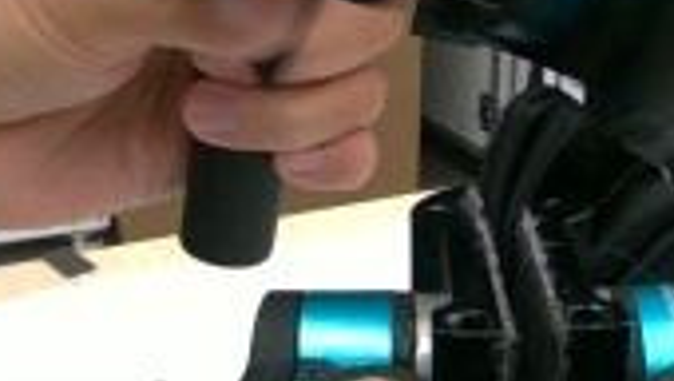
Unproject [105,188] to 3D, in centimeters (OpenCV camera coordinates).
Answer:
(-5.8, 0.0, 22.2)

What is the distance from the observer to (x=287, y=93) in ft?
0.64

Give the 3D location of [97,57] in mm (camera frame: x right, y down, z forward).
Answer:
(-48, -26, 178)

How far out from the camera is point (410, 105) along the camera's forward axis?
2.10m

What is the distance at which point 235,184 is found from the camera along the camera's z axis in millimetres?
218

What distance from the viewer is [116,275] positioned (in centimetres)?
54.6

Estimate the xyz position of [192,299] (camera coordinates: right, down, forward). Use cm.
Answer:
(-8.4, 6.5, 51.7)

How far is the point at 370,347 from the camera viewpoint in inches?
3.34

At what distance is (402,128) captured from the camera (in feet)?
6.91

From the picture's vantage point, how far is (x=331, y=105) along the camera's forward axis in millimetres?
201

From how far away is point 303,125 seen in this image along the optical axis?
19.9 cm

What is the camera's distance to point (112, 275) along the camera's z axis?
21.51 inches
